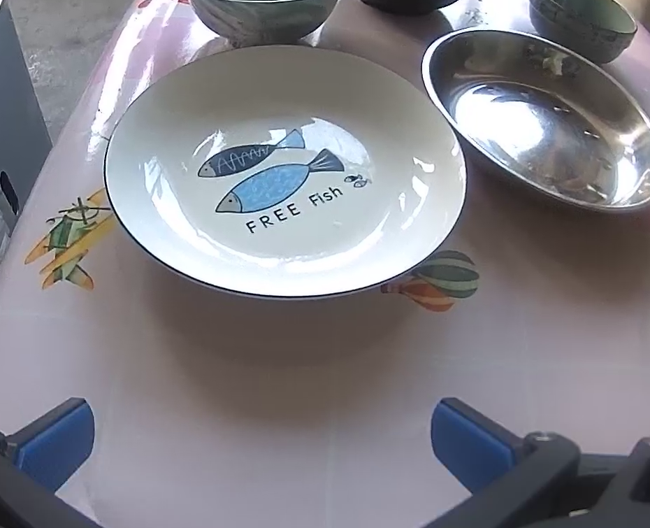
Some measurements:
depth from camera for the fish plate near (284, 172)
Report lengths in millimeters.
Approximately 294 mm
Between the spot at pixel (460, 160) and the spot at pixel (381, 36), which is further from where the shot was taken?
The spot at pixel (381, 36)
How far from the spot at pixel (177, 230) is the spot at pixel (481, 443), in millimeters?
Approximately 195 mm
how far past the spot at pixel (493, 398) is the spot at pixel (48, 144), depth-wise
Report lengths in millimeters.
Approximately 594 mm
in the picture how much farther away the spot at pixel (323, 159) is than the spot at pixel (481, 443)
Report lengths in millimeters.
Approximately 191 mm
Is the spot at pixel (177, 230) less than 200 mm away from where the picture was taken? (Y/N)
N
